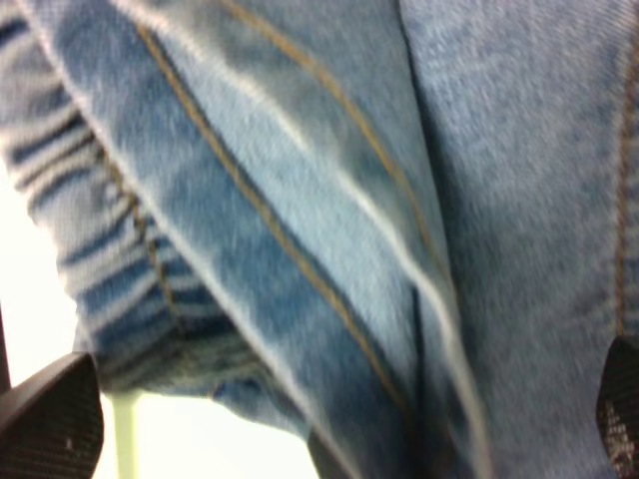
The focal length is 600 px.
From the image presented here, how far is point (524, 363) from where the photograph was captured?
0.152 meters
